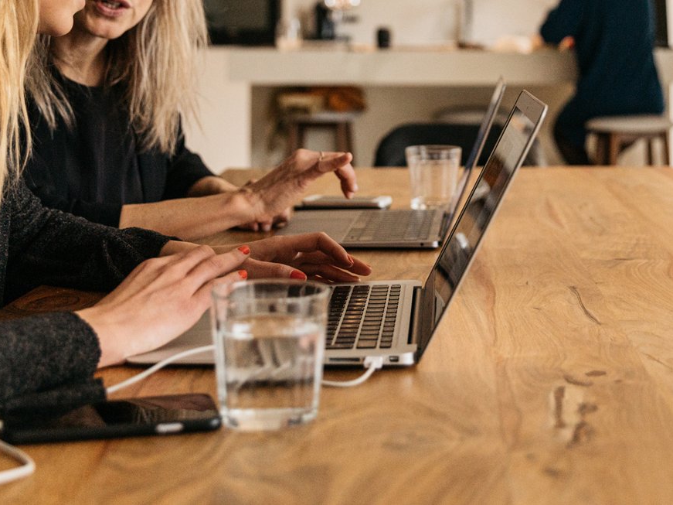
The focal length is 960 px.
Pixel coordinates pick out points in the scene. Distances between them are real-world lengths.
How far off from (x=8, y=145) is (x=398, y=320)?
1.98 ft

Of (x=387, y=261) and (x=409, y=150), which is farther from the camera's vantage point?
(x=409, y=150)

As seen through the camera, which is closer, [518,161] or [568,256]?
[518,161]

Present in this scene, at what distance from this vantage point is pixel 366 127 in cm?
591

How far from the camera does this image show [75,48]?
1.76 metres

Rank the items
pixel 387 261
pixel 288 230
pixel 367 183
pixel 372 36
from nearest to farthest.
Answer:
pixel 387 261
pixel 288 230
pixel 367 183
pixel 372 36

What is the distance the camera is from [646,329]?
922 mm

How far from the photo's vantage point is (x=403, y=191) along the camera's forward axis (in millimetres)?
1964

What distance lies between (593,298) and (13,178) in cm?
74

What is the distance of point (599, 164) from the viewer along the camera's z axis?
4.63 m

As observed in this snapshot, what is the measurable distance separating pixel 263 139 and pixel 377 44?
1.32m

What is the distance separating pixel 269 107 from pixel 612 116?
7.23 feet

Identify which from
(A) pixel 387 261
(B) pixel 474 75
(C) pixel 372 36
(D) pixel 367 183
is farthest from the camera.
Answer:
(C) pixel 372 36

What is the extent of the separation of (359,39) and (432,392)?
5520 mm

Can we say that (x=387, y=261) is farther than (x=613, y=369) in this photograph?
Yes

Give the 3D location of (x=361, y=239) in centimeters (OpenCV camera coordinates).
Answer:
(4, -2, 142)

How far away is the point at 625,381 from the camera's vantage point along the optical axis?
770mm

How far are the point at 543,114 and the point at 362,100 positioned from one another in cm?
489

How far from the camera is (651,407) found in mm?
713

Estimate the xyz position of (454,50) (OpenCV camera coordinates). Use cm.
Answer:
(58, -99, 473)

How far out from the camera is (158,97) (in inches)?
73.8

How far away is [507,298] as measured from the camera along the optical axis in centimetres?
106

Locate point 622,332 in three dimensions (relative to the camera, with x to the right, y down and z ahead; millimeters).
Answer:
(270, 76, 911)
